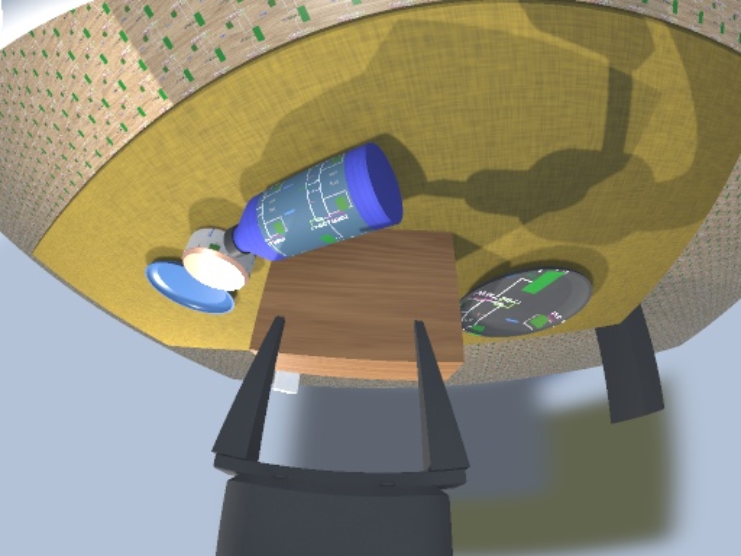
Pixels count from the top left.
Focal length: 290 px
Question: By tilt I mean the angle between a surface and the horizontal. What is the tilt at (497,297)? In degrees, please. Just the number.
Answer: 0

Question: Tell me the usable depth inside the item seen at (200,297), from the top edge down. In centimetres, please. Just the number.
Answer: 1.1

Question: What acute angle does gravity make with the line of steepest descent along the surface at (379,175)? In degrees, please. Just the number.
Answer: 0

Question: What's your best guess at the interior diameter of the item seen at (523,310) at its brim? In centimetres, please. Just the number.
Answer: 19.7

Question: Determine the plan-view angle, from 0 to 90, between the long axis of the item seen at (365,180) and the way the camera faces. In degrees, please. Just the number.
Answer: 61

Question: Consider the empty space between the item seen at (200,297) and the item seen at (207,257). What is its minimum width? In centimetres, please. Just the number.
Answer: 1.8

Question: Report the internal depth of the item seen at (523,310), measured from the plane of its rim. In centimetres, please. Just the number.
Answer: 1.4

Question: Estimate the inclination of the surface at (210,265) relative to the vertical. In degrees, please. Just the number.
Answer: 90

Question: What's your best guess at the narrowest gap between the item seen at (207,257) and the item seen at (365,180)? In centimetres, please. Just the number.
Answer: 2.5

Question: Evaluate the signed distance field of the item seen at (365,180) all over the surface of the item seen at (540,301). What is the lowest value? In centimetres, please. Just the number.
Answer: 15.8

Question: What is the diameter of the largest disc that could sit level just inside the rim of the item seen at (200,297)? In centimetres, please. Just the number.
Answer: 14.9

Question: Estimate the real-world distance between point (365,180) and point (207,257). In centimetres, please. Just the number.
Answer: 20.1

